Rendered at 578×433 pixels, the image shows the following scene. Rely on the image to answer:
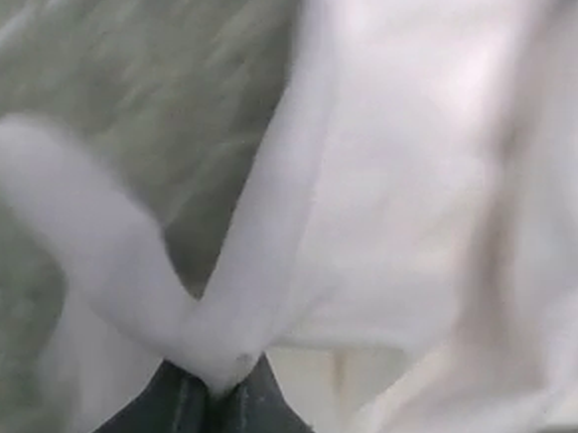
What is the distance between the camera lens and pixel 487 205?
0.264 meters

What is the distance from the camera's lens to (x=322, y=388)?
253mm

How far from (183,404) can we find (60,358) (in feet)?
0.516

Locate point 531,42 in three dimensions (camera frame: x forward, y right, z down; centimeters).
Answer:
(26.5, 8.0, -5.8)

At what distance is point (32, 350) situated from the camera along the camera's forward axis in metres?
0.244

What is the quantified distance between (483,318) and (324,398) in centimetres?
5.9

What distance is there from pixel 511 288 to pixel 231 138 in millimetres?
106

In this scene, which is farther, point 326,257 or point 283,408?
point 326,257

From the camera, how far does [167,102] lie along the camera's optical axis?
10.25 inches

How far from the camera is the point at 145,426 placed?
0.095 metres

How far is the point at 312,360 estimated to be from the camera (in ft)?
0.836

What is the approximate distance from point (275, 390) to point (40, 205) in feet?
0.488

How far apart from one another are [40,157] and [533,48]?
164mm

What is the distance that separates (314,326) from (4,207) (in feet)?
0.339

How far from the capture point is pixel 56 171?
240 mm

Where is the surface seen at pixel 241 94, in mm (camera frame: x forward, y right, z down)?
(273, -17, -42)

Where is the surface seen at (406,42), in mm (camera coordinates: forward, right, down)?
(263, 39, -57)

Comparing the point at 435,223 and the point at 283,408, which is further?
the point at 435,223

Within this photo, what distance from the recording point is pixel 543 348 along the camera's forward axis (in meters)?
0.245

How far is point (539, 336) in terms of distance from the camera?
0.246 m
